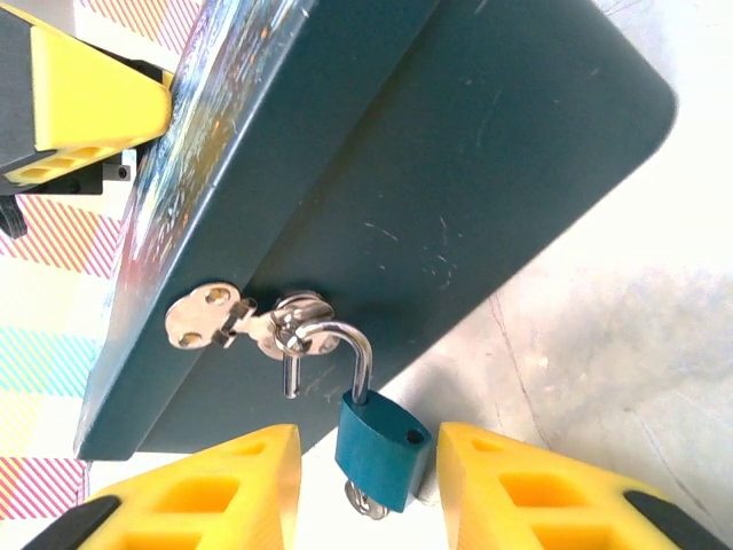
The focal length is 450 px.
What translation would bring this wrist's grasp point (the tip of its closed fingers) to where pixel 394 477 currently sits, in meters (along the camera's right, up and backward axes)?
(0.006, -0.011, -0.009)

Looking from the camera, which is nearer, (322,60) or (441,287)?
(322,60)

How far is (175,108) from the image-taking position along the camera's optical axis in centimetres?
15.0

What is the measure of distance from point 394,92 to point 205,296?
0.171 feet

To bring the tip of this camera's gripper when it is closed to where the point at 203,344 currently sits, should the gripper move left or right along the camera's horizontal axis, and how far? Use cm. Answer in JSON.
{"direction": "left", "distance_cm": 3.6}

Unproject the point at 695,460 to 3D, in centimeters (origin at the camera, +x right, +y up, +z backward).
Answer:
(5.4, -3.0, -7.3)

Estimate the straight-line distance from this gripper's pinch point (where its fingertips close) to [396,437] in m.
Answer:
0.012

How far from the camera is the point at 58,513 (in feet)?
2.114

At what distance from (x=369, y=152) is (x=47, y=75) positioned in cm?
11.6

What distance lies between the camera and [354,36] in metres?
0.061

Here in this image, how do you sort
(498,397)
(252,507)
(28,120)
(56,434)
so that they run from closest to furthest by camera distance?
(252,507) < (498,397) < (28,120) < (56,434)

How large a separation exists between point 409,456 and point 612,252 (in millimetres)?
62

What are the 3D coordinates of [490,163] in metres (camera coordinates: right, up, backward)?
(0.024, 0.021, -0.084)

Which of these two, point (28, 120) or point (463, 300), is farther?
point (28, 120)

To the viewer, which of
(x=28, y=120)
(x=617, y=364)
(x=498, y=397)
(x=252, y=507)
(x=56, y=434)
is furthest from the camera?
(x=56, y=434)

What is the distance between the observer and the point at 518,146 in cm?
8.2

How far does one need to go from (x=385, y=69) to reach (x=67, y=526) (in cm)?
7.5

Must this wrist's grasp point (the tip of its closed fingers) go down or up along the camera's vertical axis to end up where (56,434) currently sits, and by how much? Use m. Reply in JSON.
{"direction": "down", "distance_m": 0.190}

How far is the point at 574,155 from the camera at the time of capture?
3.40 inches

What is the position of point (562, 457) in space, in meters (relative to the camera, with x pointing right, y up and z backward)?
(0.033, -0.030, -0.073)

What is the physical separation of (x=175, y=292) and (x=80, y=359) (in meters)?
0.673

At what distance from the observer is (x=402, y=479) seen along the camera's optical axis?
0.102 metres

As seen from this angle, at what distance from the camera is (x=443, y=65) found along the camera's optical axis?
68 mm

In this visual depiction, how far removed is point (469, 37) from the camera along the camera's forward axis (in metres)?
0.066

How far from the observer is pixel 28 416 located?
0.612m

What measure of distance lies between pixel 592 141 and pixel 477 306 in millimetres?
49

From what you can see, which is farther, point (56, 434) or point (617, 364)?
point (56, 434)
